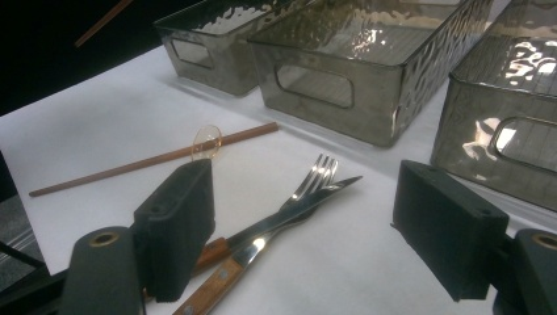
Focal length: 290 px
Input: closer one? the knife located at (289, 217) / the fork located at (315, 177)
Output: the knife
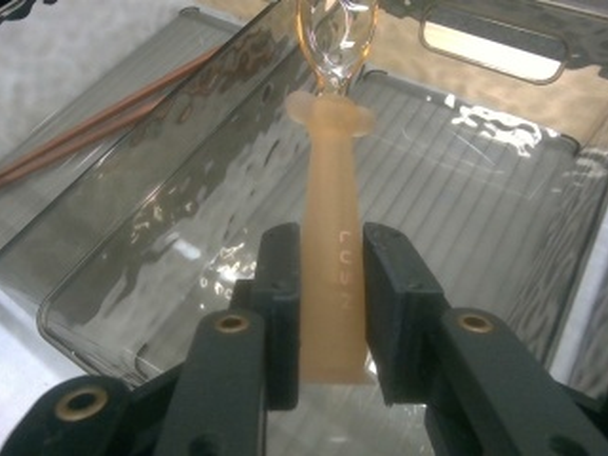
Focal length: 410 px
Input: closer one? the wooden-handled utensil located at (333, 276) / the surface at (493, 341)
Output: the surface at (493, 341)
